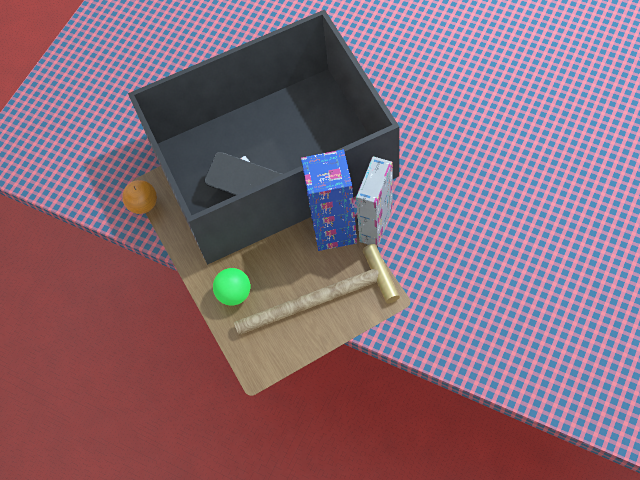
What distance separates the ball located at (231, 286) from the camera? 1.59 metres
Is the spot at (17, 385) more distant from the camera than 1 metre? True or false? True
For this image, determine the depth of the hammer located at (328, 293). 1.62 metres
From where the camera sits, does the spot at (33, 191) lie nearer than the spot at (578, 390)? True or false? False
